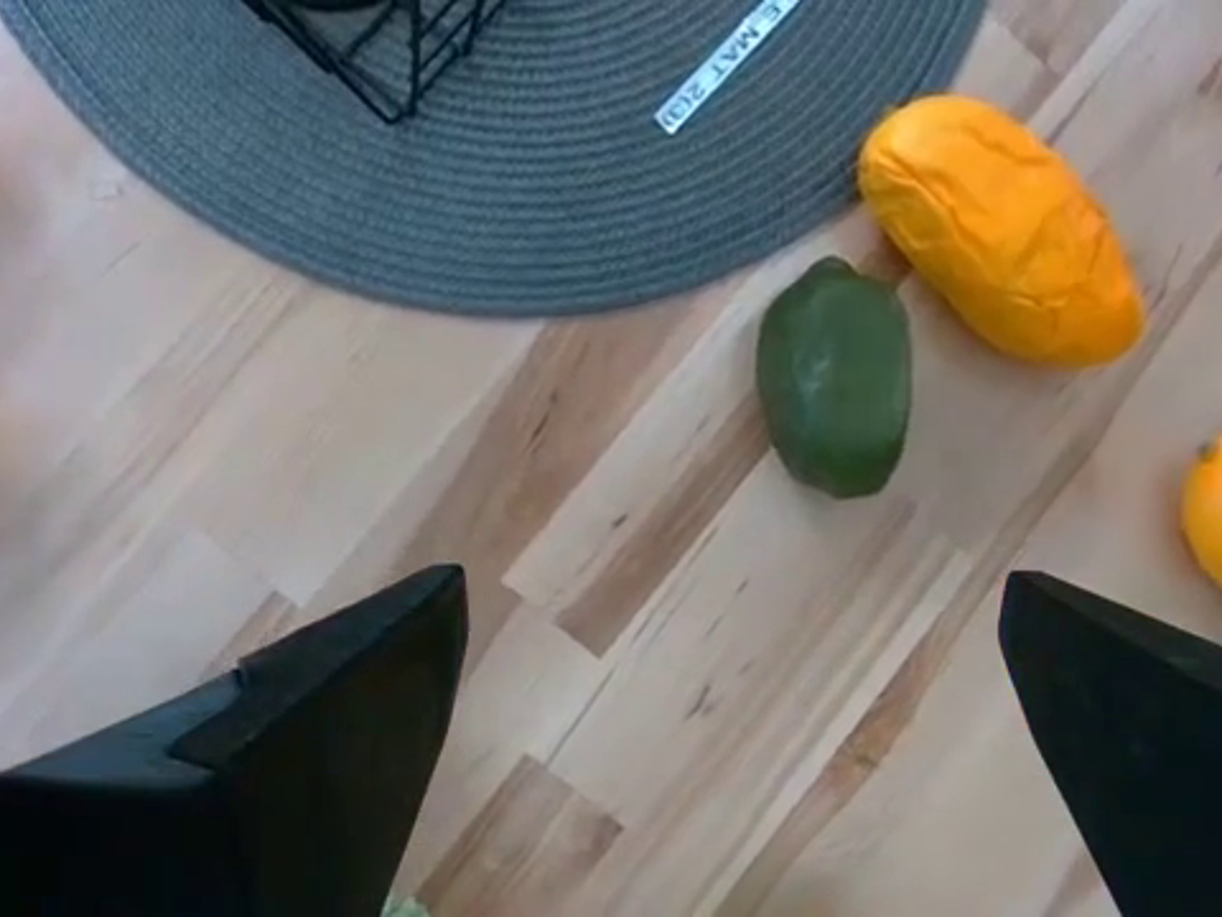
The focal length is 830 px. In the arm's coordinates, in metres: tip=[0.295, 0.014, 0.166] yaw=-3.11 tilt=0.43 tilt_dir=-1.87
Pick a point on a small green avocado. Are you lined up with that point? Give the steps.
Small green avocado: at (836, 378)
Where the gripper would land: (633, 551)
Error right in the picture ≈ 0.059 m
Error up in the picture ≈ 0.055 m
Picture right, in the arm's axes = (cos(yaw), sin(yaw)) = (cos(-3.11), sin(-3.11)) = (-1.000, -0.032)
Picture up, in the arm's axes = (-sin(yaw), cos(yaw)) = (0.032, -1.000)
Move = error right × picture right + error up × picture up = 0.059 × (-1.000, -0.032) + 0.055 × (0.032, -1.000) = (-0.057, -0.057) m
Target = tip + move = (0.295, 0.014) + (-0.057, -0.057) = (0.238, -0.043) m
Distance to move = √((-0.057)² + (-0.057)²) = 0.081 m
Lined up (within 0.02 m)? 0.081 ≥ 0.02, so no
